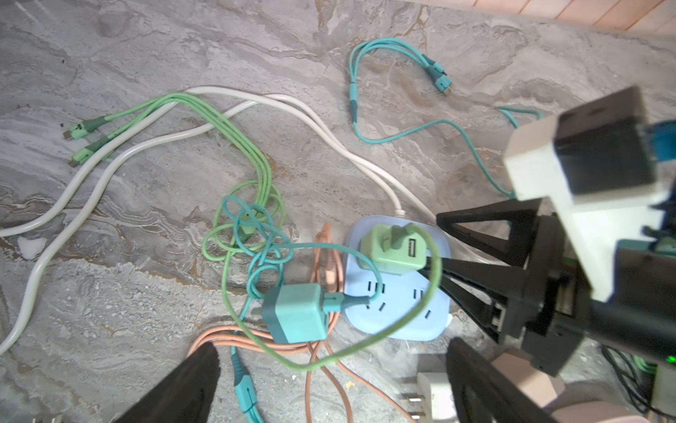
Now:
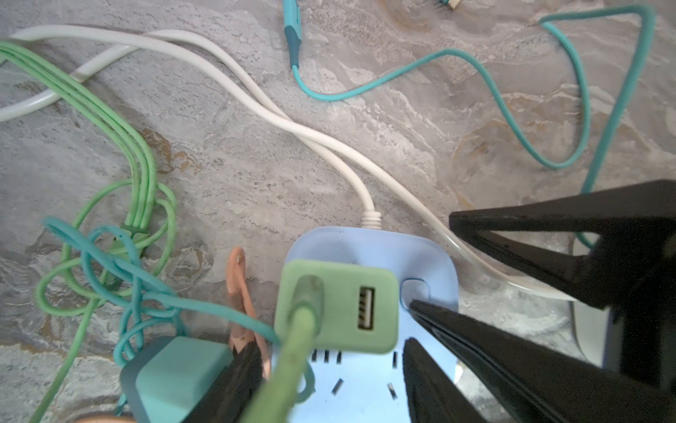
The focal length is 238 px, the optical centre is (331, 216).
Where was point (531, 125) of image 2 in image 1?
[493, 168]
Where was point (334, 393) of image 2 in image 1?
[380, 310]
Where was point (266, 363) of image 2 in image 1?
[339, 292]
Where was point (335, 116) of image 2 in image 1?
[375, 153]
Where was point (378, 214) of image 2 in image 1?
[403, 211]
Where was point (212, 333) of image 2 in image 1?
[297, 280]
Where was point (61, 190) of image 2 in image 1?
[207, 183]
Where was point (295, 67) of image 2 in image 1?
[354, 121]
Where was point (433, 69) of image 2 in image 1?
[434, 129]
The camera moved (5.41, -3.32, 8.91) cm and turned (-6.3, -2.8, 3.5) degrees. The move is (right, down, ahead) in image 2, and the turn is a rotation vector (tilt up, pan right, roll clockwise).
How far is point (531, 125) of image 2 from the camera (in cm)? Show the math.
In image 1: (493, 168)
Lens distortion: small
With the camera's turn undone = (493, 168) rotated by (6.3, 2.8, -3.5) degrees = (512, 127)
Disparity in x = 512 − 531 = -19 px
Pixels from centre = 512 − 331 = 181 px
Depth = (focal length × move right − pixels from centre × move ahead) ÷ disparity = (238 × 5.41 − 181 × 8.91) ÷ (-19) = (1287.58 − 1612.71) ÷ (-19) = -325.13 ÷ (-19) = 17.1 cm
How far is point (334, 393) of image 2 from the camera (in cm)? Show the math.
In image 1: (380, 310)
Lens distortion: small, but non-square pixels can throw off triangulation
Depth by eye ≈ 11.9 cm
